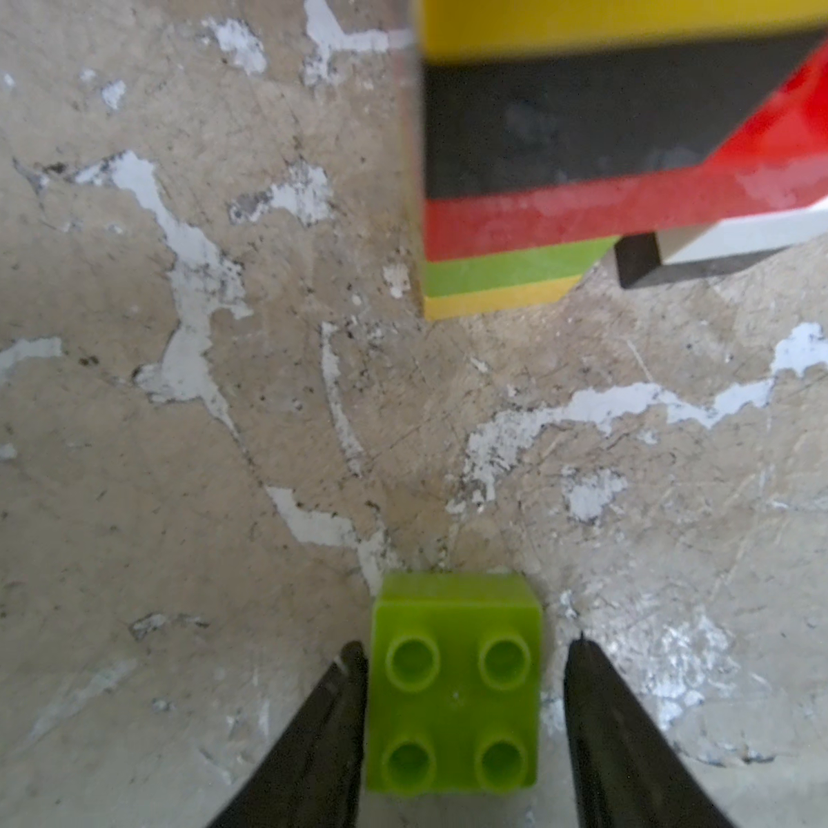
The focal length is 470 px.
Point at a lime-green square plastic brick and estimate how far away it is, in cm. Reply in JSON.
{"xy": [455, 631], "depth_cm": 8.5}
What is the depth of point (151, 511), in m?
0.099
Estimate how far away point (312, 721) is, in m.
0.072
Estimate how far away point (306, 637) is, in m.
0.101
